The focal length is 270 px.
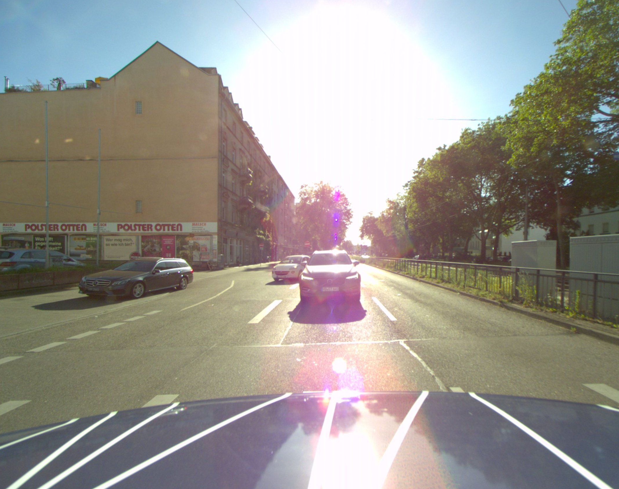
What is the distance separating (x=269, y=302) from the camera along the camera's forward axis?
30.7 ft

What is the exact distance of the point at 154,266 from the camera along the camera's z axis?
1197cm

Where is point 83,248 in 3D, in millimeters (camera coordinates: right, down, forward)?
(-23221, 518, 30155)

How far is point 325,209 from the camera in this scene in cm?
6151

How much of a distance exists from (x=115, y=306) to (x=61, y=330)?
2870mm

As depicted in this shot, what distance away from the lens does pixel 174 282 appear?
1279 cm

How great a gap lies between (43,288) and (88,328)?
712 cm

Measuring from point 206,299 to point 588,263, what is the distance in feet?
38.0

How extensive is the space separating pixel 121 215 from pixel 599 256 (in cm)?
3513

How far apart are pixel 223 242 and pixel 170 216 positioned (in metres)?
5.75

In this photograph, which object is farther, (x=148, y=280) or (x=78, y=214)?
(x=78, y=214)

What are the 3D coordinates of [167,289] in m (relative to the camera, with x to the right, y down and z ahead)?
(-6.21, 2.04, 12.41)

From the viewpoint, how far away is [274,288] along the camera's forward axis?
13.2m

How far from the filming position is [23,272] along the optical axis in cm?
1144

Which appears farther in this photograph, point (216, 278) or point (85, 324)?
point (216, 278)

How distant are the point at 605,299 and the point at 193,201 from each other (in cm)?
2950

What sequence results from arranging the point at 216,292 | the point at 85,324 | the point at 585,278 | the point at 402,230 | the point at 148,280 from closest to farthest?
the point at 585,278
the point at 85,324
the point at 148,280
the point at 216,292
the point at 402,230

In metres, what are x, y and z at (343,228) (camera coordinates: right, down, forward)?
(9.54, -4.35, 71.88)

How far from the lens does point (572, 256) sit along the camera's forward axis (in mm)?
5187

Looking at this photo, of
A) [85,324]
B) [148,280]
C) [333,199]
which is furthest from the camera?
[333,199]

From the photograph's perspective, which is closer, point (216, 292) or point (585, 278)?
point (585, 278)

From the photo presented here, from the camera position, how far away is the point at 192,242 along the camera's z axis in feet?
81.5

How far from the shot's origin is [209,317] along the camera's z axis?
7642 mm
